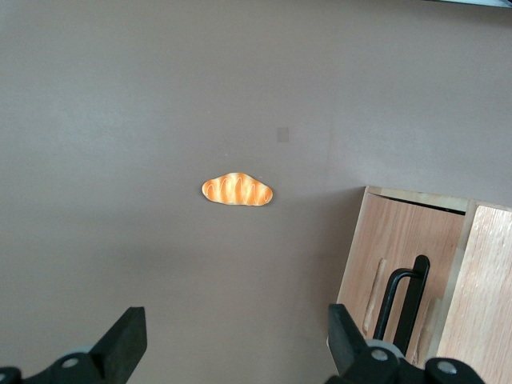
**Where does the top drawer at <416, 240> sit, left or right, with respect to the gripper?**
Right.

**What's the straight-line gap from fingertip to the croissant at <237, 191>?**
Roughly 16.8 inches.

**What distance is the top drawer at <416, 240> from the camera at?**
Roughly 15.5 inches.

